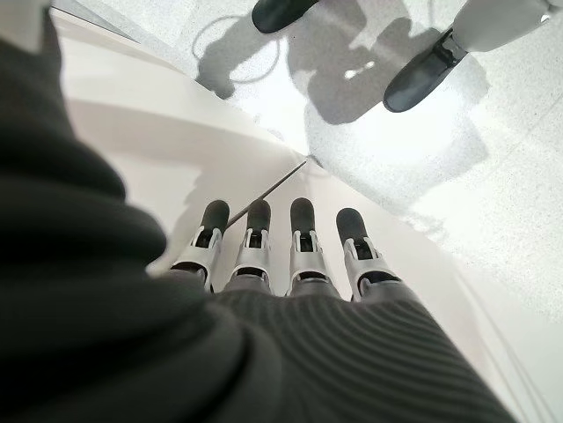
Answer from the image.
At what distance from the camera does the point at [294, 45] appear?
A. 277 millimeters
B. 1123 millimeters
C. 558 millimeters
C
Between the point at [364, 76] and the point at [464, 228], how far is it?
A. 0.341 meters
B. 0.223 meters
A
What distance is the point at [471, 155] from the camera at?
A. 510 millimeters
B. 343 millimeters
A
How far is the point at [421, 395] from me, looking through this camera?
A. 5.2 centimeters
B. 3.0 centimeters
A
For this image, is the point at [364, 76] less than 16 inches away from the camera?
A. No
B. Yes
A
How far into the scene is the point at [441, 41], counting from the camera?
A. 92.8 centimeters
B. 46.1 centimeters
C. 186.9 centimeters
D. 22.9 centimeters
B
